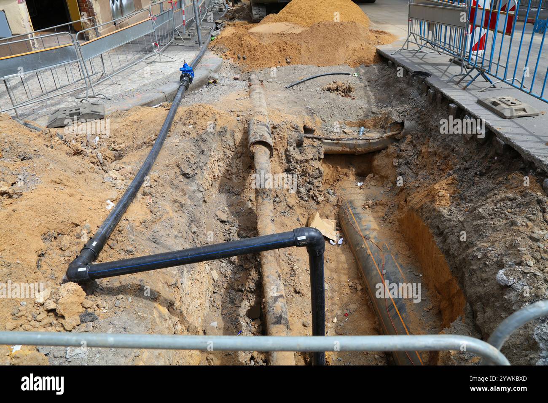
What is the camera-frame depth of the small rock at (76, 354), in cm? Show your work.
Opposite edges: (65, 354), (87, 354)
True size parallel to the image plane: about 16.4 cm
Size in the image = 87 - 65 = 22 px
Focal length: about 360 px
Depth = focal length * true size / size in the image = 360 * 16.4 / 22 = 268.4 cm
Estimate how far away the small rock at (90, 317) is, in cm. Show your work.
Opposite edges: (79, 316), (98, 316)
True size parallel to the image plane: about 15.1 cm
Size in the image = 98 - 79 = 19 px
Depth = focal length * true size / size in the image = 360 * 15.1 / 19 = 286.1 cm
